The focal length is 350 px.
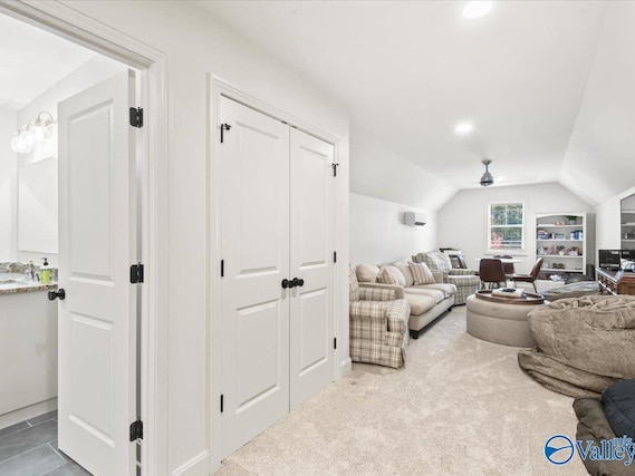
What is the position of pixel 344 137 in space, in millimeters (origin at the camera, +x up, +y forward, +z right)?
(923, 3258, 242)

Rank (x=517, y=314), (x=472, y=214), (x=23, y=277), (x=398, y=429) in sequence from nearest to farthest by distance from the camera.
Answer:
(x=398, y=429) → (x=23, y=277) → (x=517, y=314) → (x=472, y=214)

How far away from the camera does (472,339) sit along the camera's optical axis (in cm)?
442

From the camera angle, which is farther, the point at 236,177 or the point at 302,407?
the point at 302,407

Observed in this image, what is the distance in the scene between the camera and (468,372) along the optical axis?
11.0 ft

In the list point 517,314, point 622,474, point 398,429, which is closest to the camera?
point 622,474

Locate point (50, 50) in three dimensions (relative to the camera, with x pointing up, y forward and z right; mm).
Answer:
(1235, 2251, -1758)

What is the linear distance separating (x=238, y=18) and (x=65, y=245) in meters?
1.59

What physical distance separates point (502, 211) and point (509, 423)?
284 inches

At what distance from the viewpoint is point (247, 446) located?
2095 millimetres

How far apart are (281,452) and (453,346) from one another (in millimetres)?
2743

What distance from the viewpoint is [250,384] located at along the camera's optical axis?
2148 mm

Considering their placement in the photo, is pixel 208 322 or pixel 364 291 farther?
pixel 364 291

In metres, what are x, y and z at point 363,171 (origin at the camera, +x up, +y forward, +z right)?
(0.96, 5.08, 0.65)

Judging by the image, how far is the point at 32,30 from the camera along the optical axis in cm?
206

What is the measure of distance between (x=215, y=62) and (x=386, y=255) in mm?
5026

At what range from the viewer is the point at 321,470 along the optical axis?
1.88 meters

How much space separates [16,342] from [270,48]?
263 centimetres

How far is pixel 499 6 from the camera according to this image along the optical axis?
1.89m

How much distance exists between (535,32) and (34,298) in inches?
146

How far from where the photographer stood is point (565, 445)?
85.7 inches

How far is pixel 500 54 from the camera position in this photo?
2413mm

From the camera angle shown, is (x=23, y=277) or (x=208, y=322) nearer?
(x=208, y=322)
